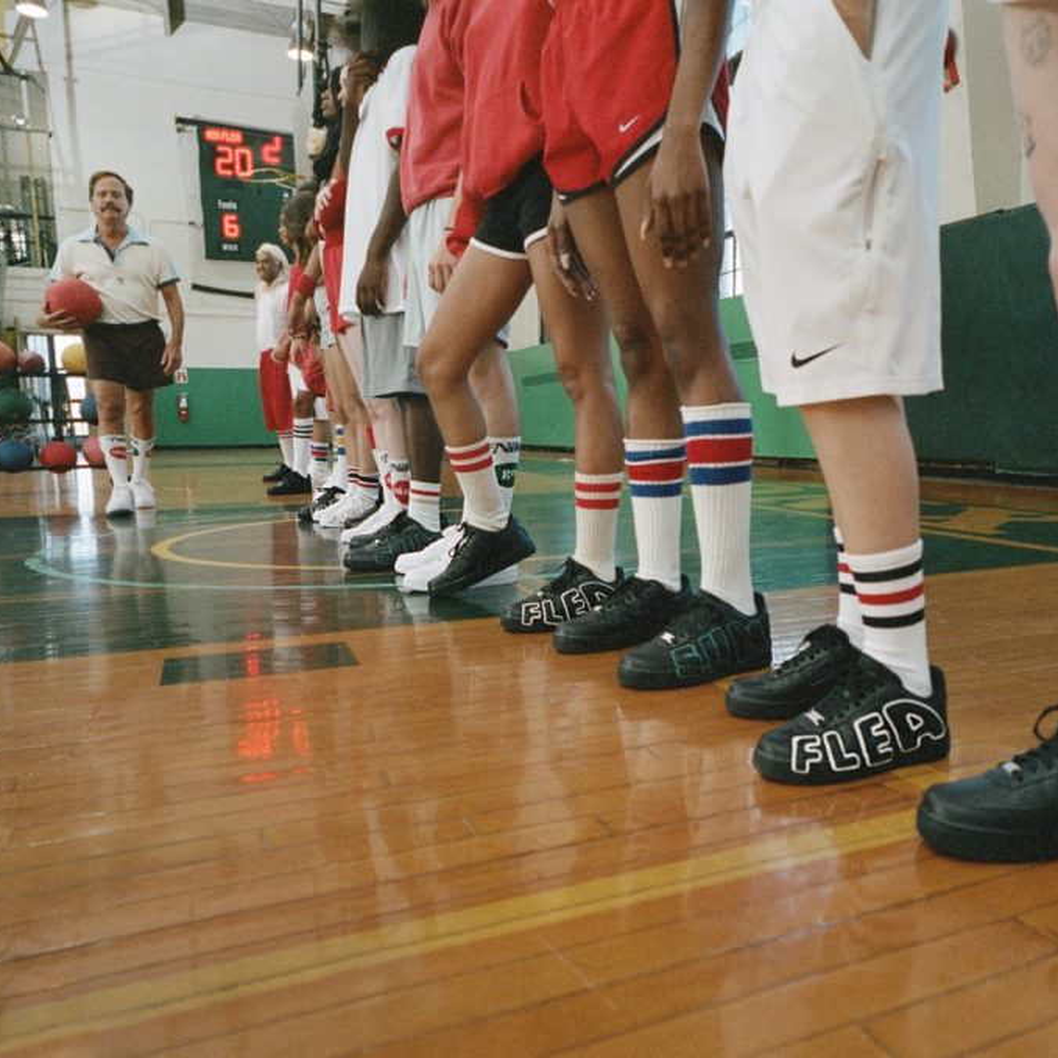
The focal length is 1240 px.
Prompt: how wide would u say the white sneaker located at (x=440, y=569) is
Report lengths in metres.
Response: 0.09

Prompt: Estimate the distance between the camera and the white jersey located at (x=376, y=179). Report lengths in metres.
Response: 3.18

Prompt: Let me know the length of the white jersey located at (x=376, y=179). Report lengths in metres.
Response: 0.69

Prompt: How far apart, point to point, are the white jersey located at (x=376, y=179) and the white sneaker located at (x=440, y=569), in metres?
Response: 1.12

